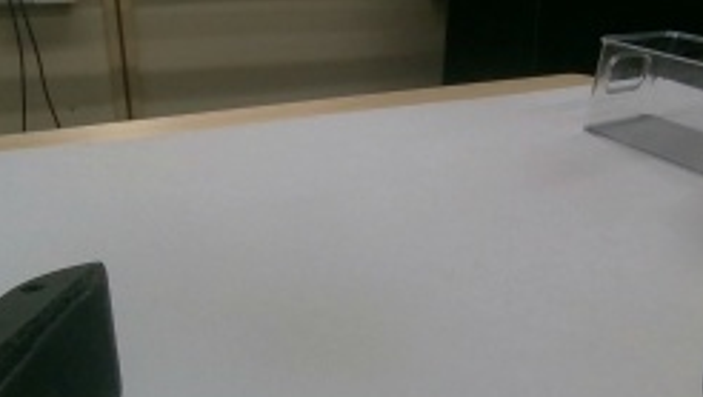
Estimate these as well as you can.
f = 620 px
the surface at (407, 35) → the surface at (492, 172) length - 61.9 in
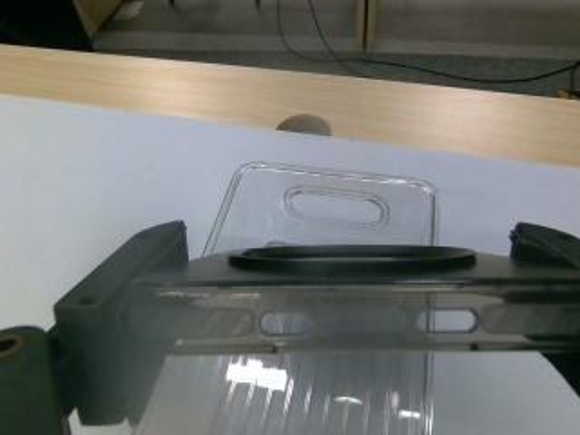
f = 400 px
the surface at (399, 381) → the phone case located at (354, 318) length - 6.2 in
